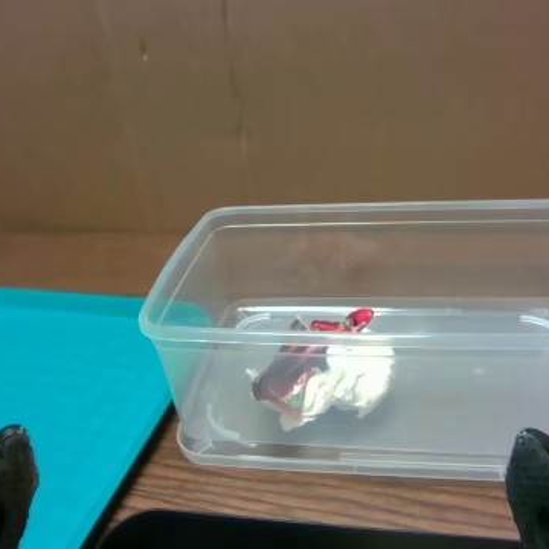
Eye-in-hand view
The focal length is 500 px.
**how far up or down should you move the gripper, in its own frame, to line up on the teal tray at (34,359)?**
Down 17.9 cm

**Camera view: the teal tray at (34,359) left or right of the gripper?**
Left

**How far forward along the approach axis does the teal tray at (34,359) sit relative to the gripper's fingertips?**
About 29.1 cm

